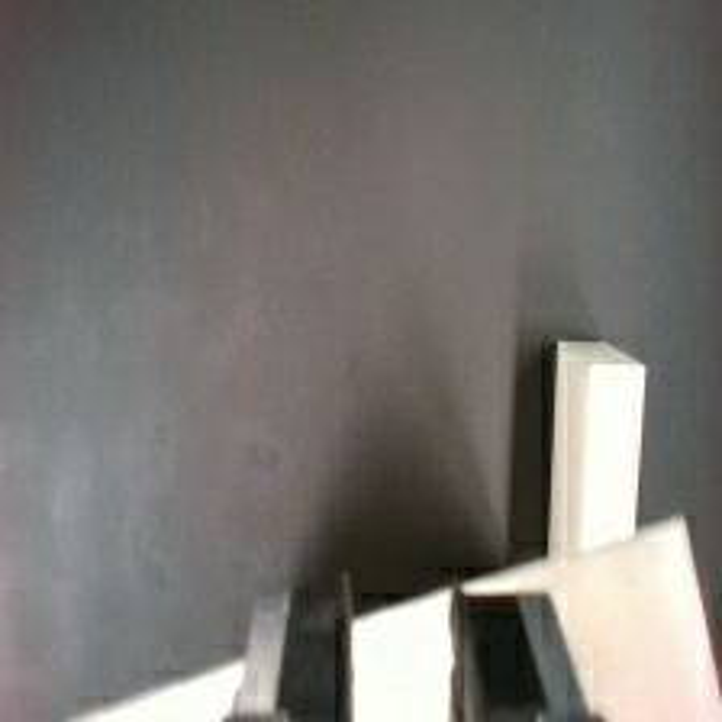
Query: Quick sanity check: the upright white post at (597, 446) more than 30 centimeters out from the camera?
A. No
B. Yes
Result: A. No
